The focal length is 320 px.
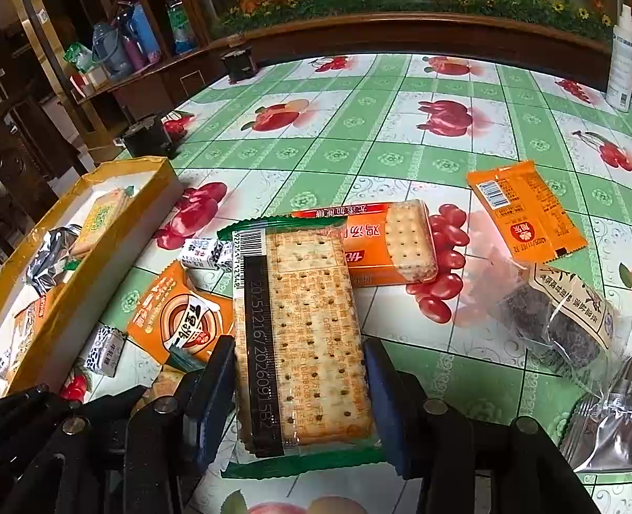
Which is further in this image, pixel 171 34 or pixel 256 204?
pixel 171 34

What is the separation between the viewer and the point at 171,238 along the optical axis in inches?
10.48

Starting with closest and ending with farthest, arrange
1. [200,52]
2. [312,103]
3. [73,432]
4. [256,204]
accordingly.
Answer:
[73,432] < [256,204] < [312,103] < [200,52]

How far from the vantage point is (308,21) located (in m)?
0.999

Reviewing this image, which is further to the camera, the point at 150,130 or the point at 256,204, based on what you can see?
the point at 150,130

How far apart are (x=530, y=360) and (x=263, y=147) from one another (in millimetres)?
314

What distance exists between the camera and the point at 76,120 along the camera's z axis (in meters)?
1.677

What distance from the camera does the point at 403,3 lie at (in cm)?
88.1

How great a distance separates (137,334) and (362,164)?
0.754 feet

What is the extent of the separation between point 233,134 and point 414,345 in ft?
1.089

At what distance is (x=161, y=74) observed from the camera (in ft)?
3.907

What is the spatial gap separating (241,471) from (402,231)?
154 millimetres

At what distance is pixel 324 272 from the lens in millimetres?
127

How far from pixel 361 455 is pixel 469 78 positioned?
47.7 centimetres

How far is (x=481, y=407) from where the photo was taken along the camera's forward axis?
5.26 inches

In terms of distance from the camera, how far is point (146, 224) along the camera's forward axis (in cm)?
26.4

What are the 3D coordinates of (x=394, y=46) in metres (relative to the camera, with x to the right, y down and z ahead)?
(0.299, -0.768, 0.977)

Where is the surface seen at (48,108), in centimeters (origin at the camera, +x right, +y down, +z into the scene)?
(-309.9, -177.6, 249.9)

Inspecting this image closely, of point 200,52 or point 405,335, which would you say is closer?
point 405,335

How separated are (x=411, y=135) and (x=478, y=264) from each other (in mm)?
167

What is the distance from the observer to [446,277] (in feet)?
0.610

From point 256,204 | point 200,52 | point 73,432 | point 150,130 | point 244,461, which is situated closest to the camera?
point 73,432

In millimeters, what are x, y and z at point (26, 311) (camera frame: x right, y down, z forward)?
(-279, 53, 216)
